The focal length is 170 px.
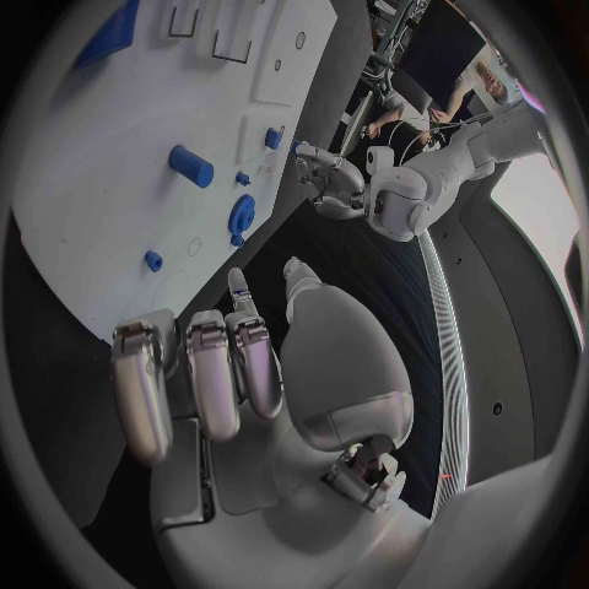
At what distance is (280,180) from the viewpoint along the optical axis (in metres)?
0.363

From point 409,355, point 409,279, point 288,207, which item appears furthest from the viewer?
point 409,279

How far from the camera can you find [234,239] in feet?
0.937

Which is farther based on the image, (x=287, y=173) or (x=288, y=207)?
(x=288, y=207)

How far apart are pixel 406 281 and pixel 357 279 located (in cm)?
73.7

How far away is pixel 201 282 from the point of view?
263mm

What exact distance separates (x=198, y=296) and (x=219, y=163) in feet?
0.638

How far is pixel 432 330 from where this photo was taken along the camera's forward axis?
1226mm

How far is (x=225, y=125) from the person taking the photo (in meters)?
0.133

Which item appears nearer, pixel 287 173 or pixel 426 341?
pixel 287 173

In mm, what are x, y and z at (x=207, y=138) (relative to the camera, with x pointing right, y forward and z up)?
(-81, 124, 124)

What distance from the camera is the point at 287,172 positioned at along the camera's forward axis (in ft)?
1.218

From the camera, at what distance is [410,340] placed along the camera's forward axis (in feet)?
3.402

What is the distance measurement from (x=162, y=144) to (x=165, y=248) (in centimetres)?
8.6

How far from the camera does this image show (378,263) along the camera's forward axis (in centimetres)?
129.6

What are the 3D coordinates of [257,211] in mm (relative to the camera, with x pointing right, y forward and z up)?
(-70, 332, 141)

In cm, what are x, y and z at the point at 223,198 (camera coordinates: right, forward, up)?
(-9.2, 20.6, 10.8)

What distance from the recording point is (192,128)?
3.95 inches

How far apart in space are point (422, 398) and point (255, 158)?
55.20 inches

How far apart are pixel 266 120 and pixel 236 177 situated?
0.254ft

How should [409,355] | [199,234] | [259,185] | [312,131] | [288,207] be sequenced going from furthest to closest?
[409,355] > [288,207] > [312,131] > [259,185] > [199,234]

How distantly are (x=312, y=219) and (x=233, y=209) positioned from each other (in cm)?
107.0
